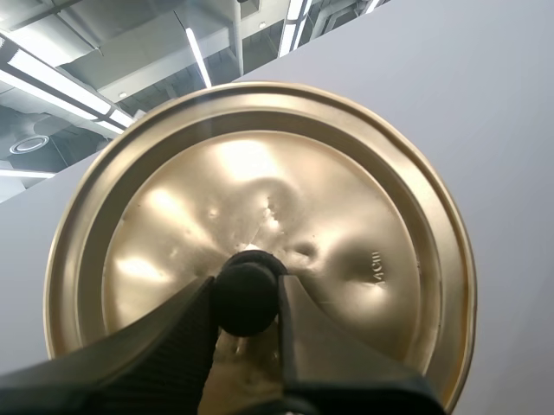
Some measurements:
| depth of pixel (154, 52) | 161.9 centimeters |
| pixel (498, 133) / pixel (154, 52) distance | 162.8 centimeters |
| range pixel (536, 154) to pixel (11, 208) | 61.4 centimeters |
